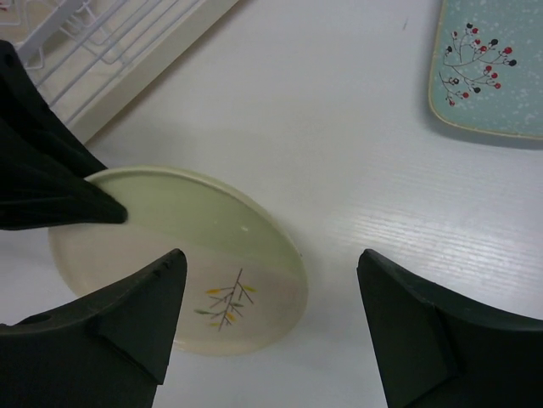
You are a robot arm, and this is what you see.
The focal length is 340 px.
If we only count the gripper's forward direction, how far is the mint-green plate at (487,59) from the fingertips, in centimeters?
Roughly 20.4 cm.
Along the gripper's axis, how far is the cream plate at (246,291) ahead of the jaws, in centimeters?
4.2 cm or so.
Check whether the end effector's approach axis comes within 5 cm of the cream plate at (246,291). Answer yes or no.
No
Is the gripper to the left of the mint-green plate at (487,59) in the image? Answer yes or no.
Yes
